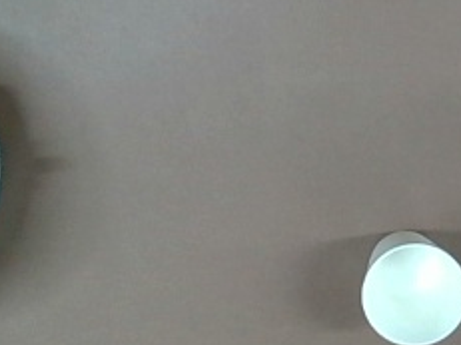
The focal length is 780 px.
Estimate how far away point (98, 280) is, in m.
0.642
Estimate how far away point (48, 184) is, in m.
0.633
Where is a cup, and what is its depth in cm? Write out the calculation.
Pixel: (416, 292)
Opposite edges: (391, 339), (437, 246)
Span in the image = √((437 - 391)² + (339 - 246)²) = 104 px
True span ≈ 7.4 cm
Distance = focal length × true span / span in the image = 780 × 7.4 / 104 = 55.5 cm
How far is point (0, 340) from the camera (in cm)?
64.8
